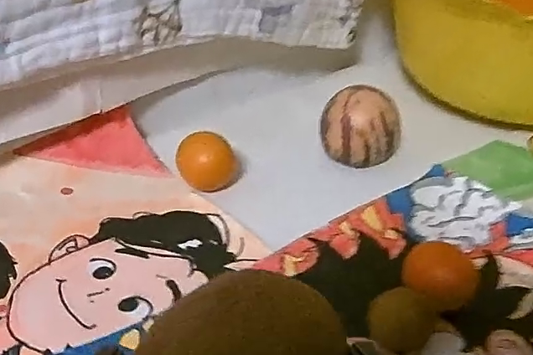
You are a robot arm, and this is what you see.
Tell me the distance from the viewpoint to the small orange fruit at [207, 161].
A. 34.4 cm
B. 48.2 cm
A. 34.4 cm
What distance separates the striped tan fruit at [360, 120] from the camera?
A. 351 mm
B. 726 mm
A. 351 mm
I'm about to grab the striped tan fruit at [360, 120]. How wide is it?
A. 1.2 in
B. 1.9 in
B. 1.9 in
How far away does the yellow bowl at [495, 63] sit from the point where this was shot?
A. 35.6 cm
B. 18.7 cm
A. 35.6 cm
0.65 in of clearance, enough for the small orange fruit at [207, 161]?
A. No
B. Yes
A. No
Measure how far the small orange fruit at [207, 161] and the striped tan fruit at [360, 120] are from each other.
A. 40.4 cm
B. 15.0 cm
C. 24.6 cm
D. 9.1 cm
D. 9.1 cm
